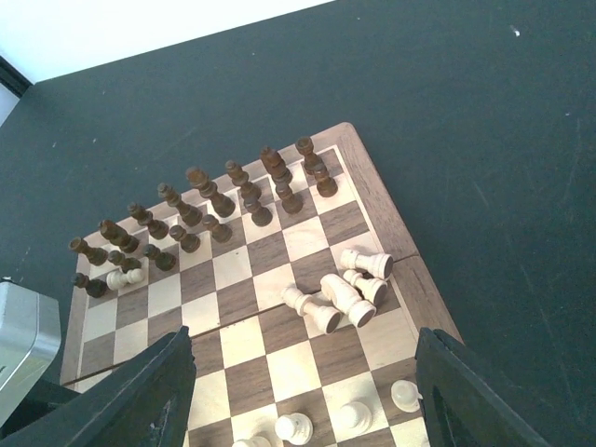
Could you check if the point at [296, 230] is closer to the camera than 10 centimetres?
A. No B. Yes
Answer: A. No
